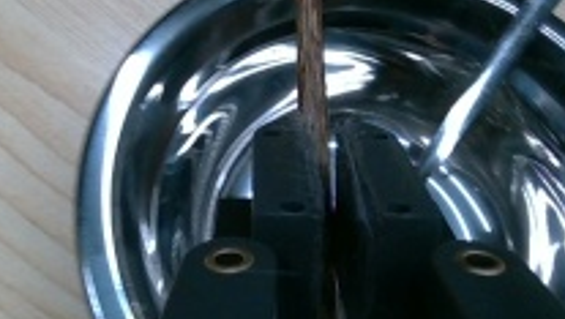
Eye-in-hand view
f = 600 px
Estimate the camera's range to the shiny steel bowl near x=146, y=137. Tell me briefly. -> 5.1 in from the camera.
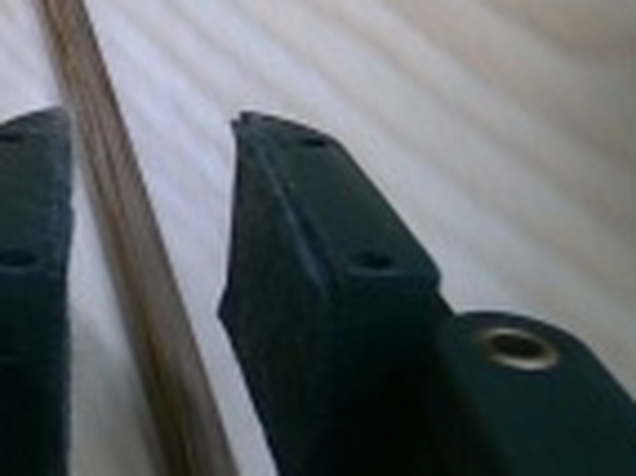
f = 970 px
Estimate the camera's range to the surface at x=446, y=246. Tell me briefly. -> 5.9 in from the camera.
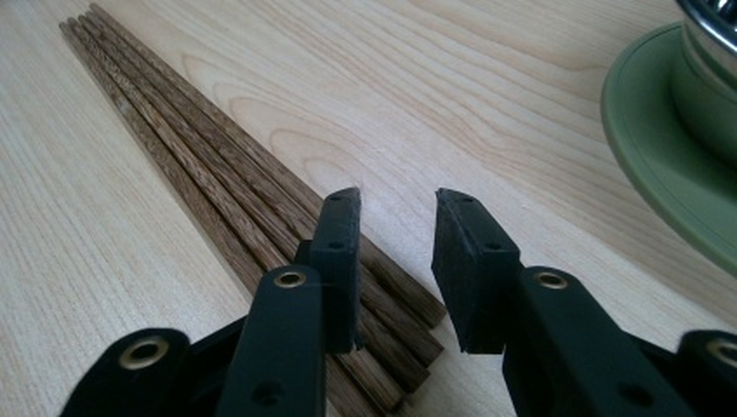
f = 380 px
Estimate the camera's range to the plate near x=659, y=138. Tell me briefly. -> 5.5 in from the camera.
